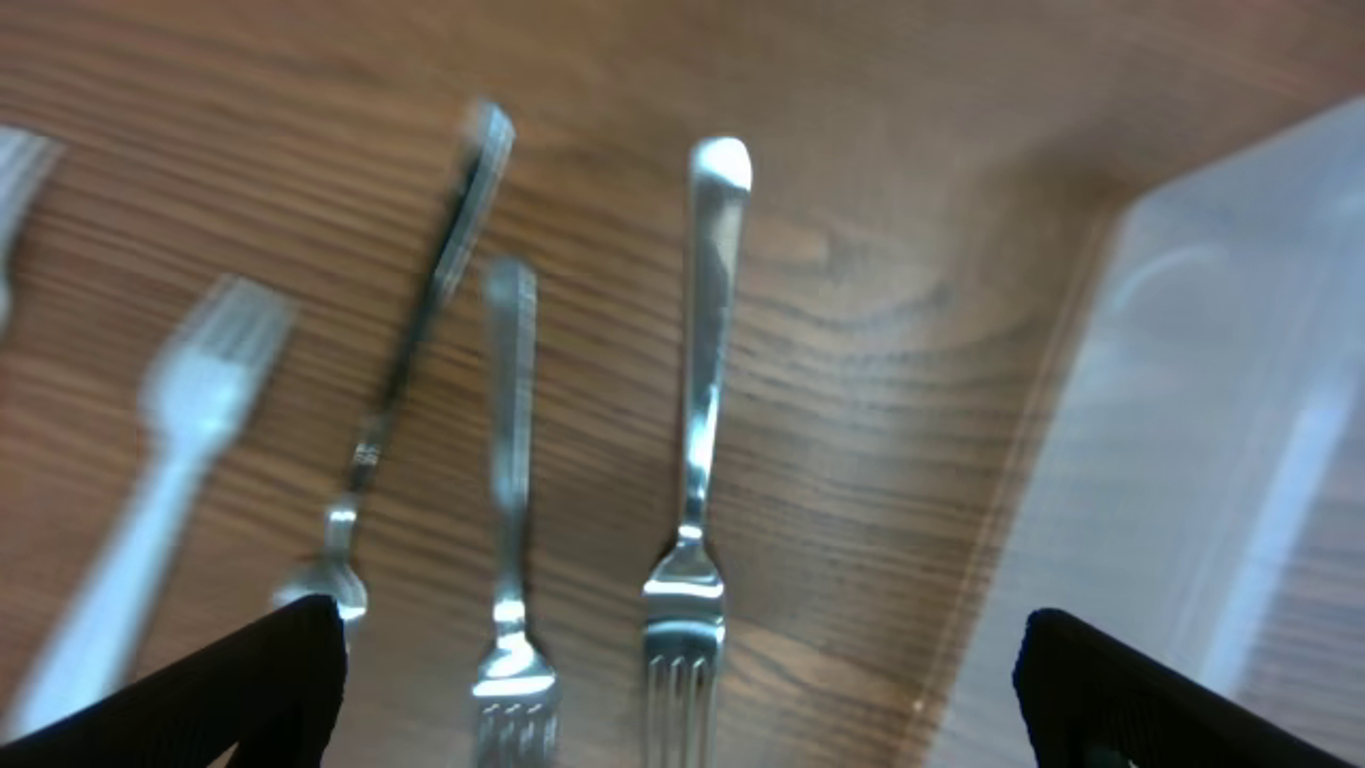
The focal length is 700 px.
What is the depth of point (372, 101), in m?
0.212
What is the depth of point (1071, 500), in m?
0.219
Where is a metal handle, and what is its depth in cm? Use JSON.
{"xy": [721, 178], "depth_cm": 21.4}
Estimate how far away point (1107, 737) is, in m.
0.077
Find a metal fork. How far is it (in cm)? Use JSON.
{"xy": [519, 681], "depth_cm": 21.8}
